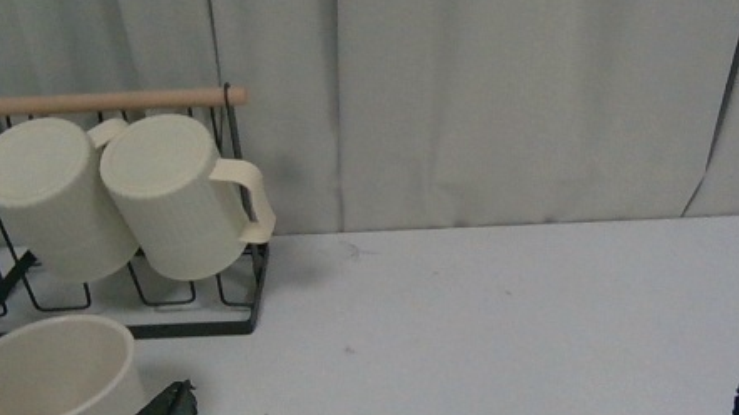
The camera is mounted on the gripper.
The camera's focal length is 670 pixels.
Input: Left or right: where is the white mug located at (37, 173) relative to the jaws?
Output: left
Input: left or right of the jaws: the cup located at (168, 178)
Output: left
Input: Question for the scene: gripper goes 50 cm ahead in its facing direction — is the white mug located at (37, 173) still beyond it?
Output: no
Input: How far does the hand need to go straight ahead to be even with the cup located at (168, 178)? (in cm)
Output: 31.2
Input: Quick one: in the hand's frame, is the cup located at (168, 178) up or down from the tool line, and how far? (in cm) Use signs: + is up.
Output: -11.2
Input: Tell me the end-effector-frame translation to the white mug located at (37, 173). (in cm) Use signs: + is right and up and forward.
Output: (-23.4, -10.9, 31.3)
